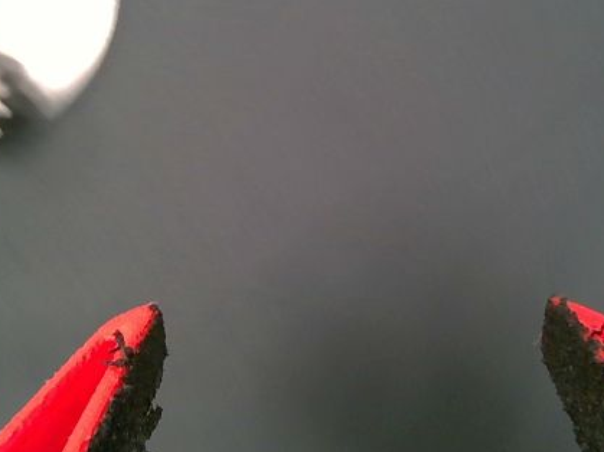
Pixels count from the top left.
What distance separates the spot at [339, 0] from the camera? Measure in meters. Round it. 0.23
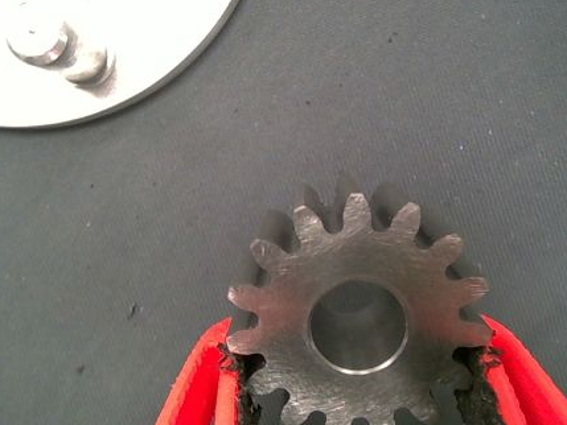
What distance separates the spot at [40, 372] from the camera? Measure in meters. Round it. 0.15
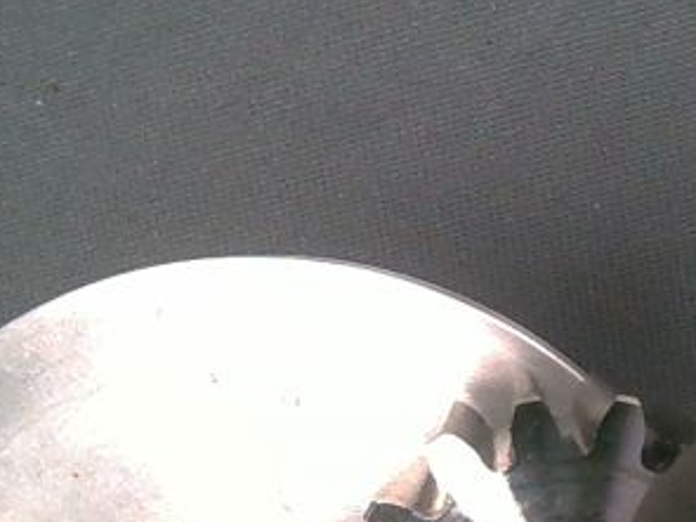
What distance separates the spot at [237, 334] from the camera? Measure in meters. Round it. 0.12
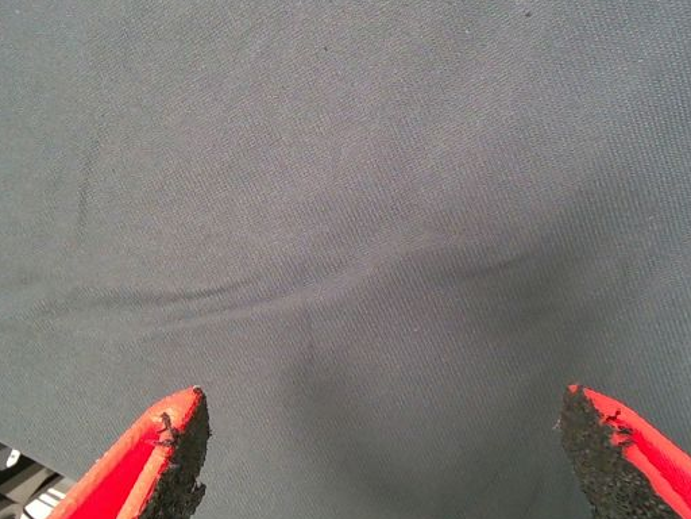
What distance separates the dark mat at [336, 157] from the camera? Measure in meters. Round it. 0.14
